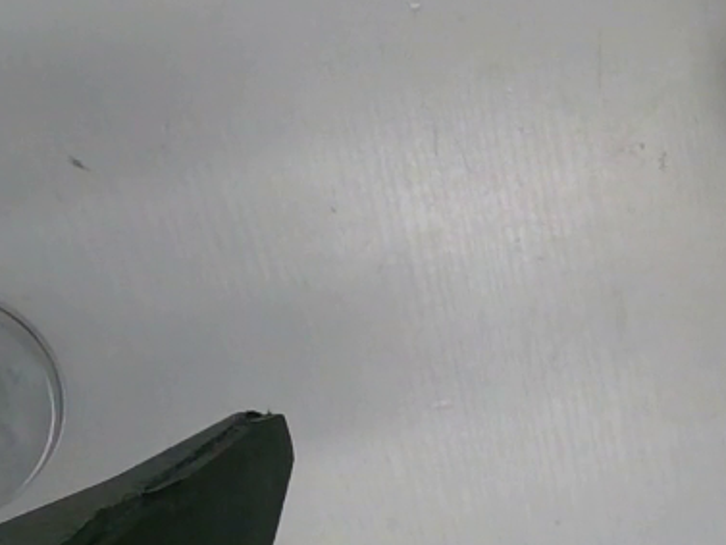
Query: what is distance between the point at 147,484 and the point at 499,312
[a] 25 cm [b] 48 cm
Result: a
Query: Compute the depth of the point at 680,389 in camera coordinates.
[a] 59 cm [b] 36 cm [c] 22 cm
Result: b
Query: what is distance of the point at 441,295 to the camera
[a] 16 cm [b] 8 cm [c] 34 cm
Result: c
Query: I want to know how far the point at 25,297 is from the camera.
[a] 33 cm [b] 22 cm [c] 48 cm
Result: a
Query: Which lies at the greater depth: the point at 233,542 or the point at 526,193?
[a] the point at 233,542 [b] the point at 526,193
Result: b
